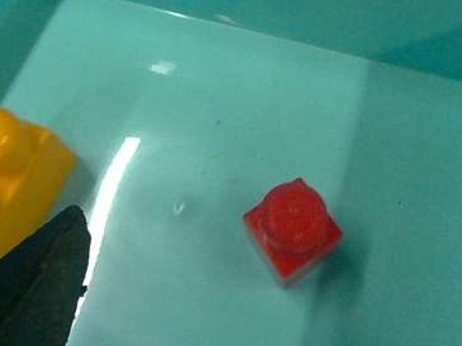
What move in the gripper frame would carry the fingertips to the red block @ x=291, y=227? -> right by 0.005 meters, down by 0.063 meters, forward by 0.069 meters
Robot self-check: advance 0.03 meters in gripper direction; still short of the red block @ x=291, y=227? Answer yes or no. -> yes
